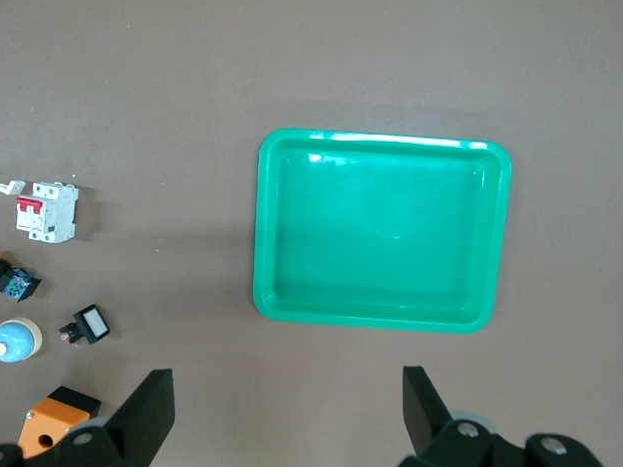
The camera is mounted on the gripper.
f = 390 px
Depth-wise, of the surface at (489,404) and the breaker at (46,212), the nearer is the breaker at (46,212).
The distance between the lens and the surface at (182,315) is 581 mm.
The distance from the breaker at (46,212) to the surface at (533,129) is 653 mm.
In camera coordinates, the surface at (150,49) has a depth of 524 mm.
